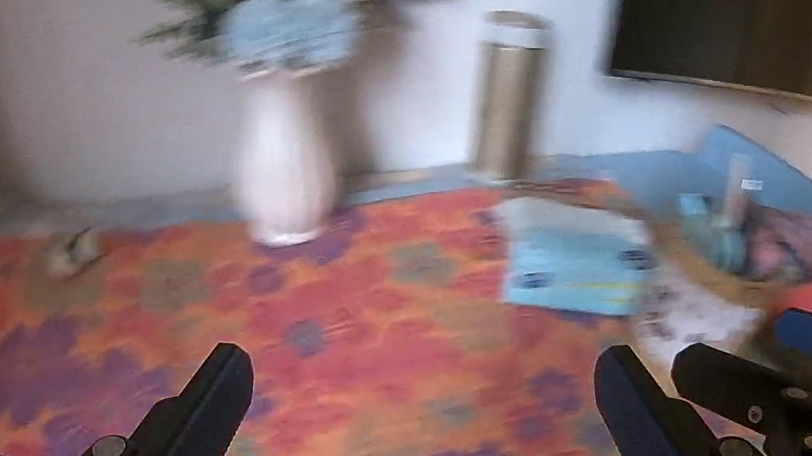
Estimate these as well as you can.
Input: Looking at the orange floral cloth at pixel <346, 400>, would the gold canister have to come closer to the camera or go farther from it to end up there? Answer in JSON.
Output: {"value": "closer"}
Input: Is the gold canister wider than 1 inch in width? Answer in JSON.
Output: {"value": true}
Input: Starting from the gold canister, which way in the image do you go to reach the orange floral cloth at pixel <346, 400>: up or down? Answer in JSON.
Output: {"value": "down"}
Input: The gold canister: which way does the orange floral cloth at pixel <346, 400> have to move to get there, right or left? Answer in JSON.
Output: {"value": "right"}
